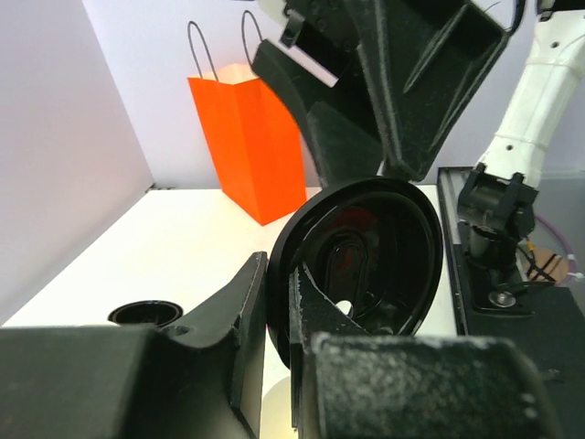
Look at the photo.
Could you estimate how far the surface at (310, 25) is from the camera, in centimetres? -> ~19.7 cm
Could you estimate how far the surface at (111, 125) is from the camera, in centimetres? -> ~85.1 cm
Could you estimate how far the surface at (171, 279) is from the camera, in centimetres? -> ~62.6 cm
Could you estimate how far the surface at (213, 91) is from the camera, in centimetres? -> ~65.5 cm
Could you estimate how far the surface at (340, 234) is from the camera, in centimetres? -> ~14.9 cm
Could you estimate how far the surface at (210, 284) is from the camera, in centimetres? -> ~59.8 cm
